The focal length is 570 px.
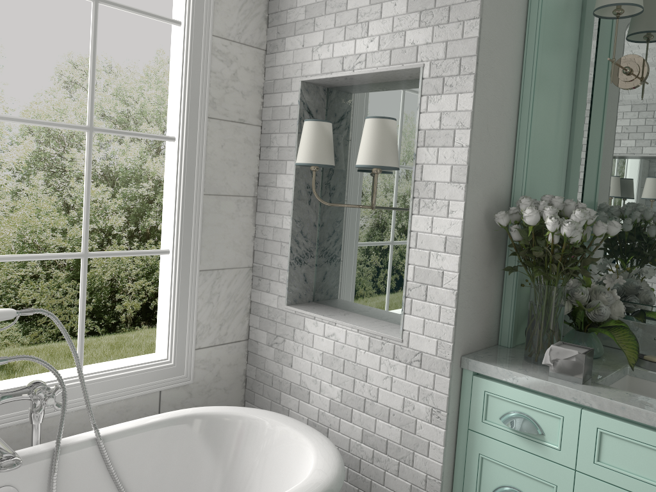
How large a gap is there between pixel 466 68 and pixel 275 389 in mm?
1766

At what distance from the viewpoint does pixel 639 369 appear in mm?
2200

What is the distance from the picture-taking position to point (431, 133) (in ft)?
7.23

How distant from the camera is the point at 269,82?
287 cm

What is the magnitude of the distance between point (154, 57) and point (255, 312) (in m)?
6.04

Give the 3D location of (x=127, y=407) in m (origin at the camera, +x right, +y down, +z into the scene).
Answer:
(-0.89, 0.82, 2.52)

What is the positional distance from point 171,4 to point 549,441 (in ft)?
25.5

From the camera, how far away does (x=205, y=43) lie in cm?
263

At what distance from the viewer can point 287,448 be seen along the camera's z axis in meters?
2.30

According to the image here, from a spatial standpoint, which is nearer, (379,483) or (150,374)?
(379,483)

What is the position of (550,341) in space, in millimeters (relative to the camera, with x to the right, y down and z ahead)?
(832, 447, 2121)

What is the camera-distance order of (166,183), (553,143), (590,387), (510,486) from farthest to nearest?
(166,183)
(553,143)
(510,486)
(590,387)

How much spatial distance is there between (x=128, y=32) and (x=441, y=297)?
6.88 m

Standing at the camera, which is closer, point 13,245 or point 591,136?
point 591,136

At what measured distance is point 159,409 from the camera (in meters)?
2.64

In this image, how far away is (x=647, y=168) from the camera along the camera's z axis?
2.40 m

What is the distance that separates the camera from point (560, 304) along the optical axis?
2.12 meters

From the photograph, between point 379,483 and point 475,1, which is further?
point 379,483

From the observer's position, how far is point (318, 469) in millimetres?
2009

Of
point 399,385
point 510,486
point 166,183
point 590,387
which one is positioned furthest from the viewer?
point 166,183

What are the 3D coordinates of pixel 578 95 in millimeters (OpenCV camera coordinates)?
(1137, -574, 2580)

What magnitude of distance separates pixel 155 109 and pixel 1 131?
6.63 feet

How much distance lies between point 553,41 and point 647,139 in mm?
574
